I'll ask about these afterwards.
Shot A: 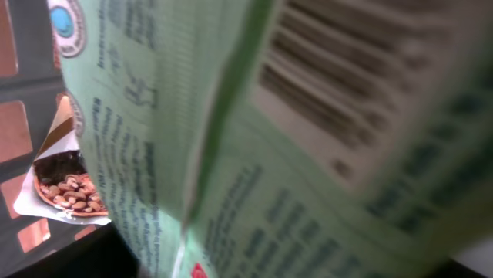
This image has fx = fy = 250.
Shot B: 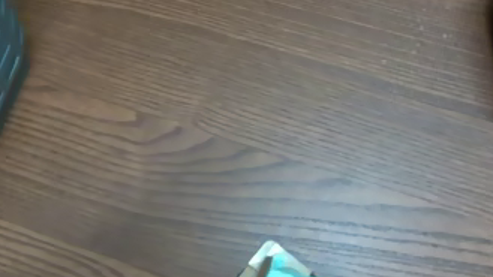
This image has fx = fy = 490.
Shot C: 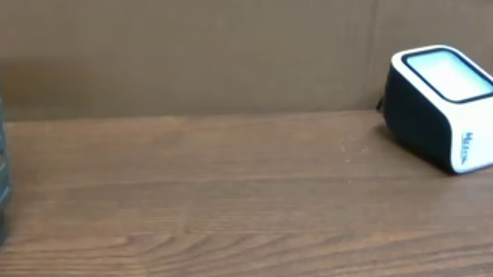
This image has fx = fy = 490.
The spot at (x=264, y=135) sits 57.5 centimetres from the camera.
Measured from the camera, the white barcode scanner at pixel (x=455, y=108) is 47.4 centimetres away.
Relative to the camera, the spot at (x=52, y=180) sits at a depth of 48.1 centimetres.
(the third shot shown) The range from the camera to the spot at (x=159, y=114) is 63.9 centimetres.
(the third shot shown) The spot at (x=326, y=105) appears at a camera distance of 63.9 centimetres.
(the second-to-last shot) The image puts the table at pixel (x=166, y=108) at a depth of 41.5 centimetres.
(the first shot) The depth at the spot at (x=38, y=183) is 10.7 centimetres.
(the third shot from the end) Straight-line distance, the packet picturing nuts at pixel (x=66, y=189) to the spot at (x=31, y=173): 1.5 centimetres.
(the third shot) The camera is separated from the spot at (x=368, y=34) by 60.2 centimetres.
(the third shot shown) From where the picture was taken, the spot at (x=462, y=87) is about 50.1 centimetres away.
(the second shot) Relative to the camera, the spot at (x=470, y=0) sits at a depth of 45.3 centimetres.
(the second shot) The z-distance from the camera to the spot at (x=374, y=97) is 42.7 centimetres.
